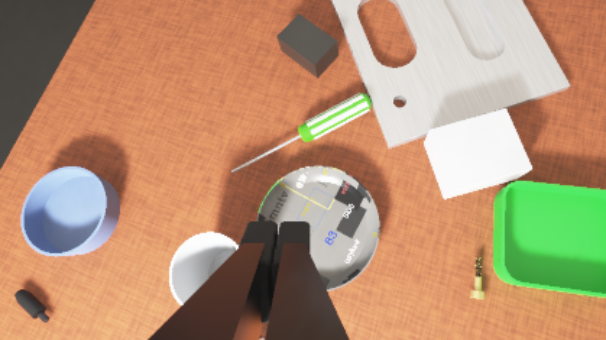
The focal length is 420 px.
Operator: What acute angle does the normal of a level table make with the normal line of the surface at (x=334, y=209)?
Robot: 0°
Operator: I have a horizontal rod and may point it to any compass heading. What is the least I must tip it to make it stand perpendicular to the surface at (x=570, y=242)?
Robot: 90°
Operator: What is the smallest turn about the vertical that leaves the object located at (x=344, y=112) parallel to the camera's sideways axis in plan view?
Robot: 27°
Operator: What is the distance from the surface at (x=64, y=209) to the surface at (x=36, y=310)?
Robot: 4 in
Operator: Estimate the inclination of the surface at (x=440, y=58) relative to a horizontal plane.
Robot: 0°
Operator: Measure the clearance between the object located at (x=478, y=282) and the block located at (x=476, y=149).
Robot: 2 in
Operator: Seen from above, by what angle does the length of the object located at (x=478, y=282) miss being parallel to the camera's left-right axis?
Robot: 81°
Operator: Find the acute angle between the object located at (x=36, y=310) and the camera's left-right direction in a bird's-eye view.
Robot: 36°
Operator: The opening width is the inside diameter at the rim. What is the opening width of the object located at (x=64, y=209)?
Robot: 3 in
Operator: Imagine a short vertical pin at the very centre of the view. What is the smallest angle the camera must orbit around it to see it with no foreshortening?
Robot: 74°
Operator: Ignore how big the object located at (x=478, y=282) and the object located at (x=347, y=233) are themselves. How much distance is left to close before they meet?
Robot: 3 in
